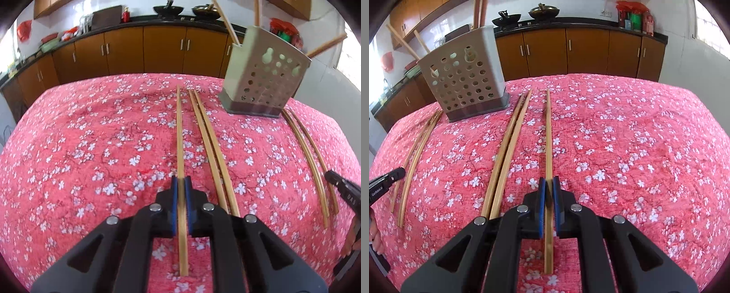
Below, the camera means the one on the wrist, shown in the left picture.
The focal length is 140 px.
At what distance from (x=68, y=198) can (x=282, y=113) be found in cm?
38.7

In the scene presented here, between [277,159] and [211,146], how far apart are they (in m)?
0.099

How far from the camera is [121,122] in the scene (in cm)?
17.1

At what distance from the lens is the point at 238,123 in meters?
0.190

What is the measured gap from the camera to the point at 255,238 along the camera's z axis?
48mm

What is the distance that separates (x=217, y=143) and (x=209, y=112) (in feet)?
0.208

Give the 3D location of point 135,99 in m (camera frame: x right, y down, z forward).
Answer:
(-0.070, -0.076, 0.205)

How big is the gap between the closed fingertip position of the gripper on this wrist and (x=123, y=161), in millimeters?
62

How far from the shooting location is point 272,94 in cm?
17.9

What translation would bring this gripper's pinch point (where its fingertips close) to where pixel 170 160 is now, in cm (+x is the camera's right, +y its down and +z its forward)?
(-0.9, -2.1, 1.2)

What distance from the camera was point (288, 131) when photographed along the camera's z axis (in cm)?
19.8

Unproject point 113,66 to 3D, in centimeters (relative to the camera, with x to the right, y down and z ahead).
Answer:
(-65.9, -81.0, 109.8)

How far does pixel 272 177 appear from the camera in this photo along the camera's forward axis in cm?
13.8

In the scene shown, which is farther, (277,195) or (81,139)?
(81,139)

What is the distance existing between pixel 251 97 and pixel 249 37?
3.84 inches

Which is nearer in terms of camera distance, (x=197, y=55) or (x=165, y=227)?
(x=165, y=227)

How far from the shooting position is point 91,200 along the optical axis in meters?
0.106

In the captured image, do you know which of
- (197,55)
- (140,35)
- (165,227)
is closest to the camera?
(165,227)

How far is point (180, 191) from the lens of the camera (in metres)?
0.117

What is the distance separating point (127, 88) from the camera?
0.750 feet

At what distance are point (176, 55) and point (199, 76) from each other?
1.055 m

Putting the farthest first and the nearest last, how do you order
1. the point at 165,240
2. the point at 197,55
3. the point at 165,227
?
the point at 197,55
the point at 165,240
the point at 165,227

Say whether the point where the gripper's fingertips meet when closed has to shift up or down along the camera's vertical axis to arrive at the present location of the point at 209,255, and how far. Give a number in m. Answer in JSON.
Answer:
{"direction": "down", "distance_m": 0.056}

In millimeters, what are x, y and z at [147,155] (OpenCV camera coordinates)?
(-34, 9, 143)

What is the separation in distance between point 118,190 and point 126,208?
0.020m

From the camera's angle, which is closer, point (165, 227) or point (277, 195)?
point (165, 227)

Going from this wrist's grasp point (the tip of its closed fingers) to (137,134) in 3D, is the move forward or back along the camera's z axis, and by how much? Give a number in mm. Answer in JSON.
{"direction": "forward", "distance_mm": 30}
